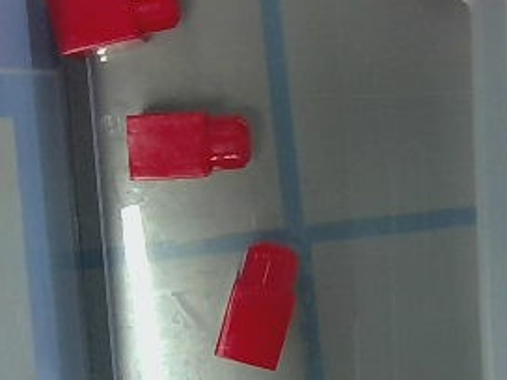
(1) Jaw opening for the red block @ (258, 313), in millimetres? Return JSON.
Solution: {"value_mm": 29}
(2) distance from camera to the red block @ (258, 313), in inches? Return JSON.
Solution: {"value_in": 16.1}
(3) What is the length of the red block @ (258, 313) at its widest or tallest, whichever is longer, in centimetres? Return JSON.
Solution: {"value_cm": 5.8}
